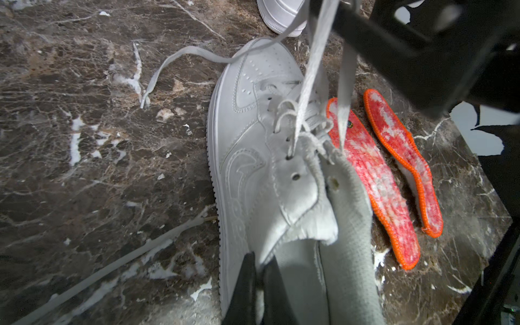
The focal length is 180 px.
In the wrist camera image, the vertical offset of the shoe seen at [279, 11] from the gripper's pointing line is 14.4 cm up.
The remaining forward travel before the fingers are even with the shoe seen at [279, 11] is 25.4 cm.
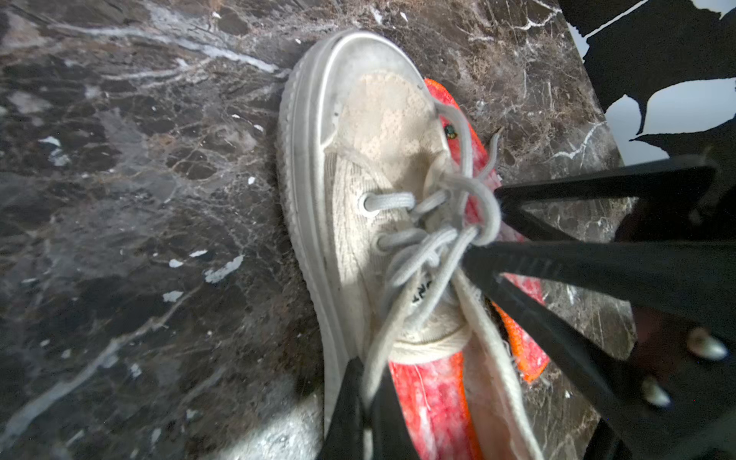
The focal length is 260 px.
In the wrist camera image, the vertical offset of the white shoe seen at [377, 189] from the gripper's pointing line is 5.3 cm up.
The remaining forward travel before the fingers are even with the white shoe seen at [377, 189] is 3.6 cm.
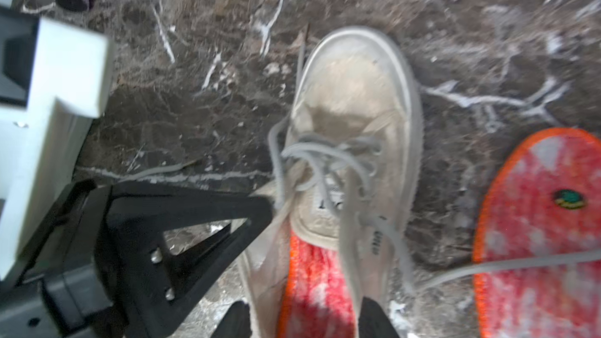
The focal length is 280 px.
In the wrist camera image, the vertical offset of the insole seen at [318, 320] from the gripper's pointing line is 8.6 cm down.
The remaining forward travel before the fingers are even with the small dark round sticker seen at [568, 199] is 8.8 cm.
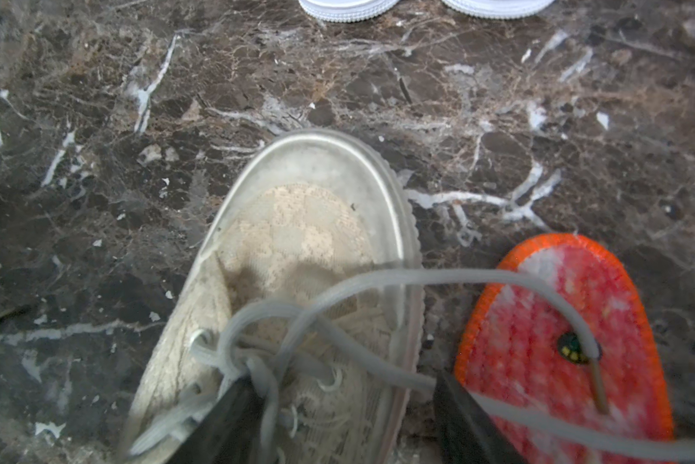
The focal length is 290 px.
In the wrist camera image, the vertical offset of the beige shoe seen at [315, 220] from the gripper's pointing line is 3.7 cm up.
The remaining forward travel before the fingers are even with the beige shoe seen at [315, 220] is 4.3 cm.
